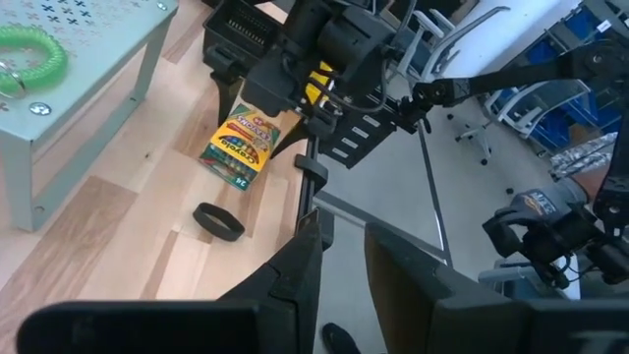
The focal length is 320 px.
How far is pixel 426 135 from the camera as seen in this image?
3.091m

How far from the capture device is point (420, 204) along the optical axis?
2.310 metres

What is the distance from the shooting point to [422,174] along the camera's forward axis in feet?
8.458

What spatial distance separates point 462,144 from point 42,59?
3.746 meters

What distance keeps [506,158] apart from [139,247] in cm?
433.2

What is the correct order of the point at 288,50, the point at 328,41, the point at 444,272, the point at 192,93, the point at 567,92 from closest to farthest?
1. the point at 444,272
2. the point at 328,41
3. the point at 288,50
4. the point at 192,93
5. the point at 567,92

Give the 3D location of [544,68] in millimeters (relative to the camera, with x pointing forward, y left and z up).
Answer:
(607, -441, 216)

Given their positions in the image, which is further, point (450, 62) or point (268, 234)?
point (450, 62)

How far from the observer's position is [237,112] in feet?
1.461

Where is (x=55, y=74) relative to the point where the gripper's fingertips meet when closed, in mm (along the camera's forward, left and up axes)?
(88, 174, 85)

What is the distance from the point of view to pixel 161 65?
1.486 feet

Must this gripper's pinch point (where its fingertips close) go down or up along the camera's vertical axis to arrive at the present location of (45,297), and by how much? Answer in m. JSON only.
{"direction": "down", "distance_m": 0.072}

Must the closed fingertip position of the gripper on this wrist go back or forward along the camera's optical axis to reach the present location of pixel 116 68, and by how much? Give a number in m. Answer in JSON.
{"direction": "forward", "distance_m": 0.130}

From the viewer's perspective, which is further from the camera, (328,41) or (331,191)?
(331,191)

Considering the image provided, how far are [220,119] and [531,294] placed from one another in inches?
50.79

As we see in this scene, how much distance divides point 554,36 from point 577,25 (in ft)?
0.736

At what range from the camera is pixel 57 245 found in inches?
10.51

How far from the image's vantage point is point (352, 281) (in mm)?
1560

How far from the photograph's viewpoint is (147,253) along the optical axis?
0.304 m

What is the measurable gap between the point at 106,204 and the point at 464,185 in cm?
303.8

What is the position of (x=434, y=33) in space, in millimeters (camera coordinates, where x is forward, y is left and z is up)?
(2201, -825, 1018)

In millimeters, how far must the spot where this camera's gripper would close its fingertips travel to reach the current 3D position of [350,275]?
1540

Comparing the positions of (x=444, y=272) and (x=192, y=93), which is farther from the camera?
(x=192, y=93)

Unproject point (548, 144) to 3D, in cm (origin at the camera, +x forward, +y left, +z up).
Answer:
(451.6, -333.3, 51.8)

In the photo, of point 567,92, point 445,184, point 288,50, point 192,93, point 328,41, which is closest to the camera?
point 328,41

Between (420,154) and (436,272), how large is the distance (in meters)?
2.849

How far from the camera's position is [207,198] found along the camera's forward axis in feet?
1.227
